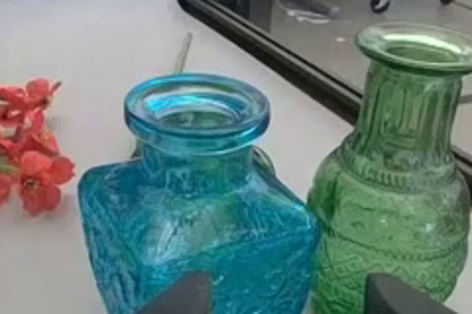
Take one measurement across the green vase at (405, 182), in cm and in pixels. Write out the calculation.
Physical span ≈ 6.2 cm
Edge pixels: (318, 174), (467, 189)
Span in the image = √((467 − 318)² + (189 − 174)²) = 150 px
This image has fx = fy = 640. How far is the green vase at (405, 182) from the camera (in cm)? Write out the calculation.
Depth = focal length × physical span / span in the image = 640 × 6.2 / 150 = 26.5 cm
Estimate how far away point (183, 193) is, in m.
0.200
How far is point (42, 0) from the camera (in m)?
0.717
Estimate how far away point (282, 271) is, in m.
0.208
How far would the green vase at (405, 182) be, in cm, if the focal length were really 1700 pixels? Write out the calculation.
Depth = focal length × physical span / span in the image = 1700 × 6.2 / 150 = 70.3 cm
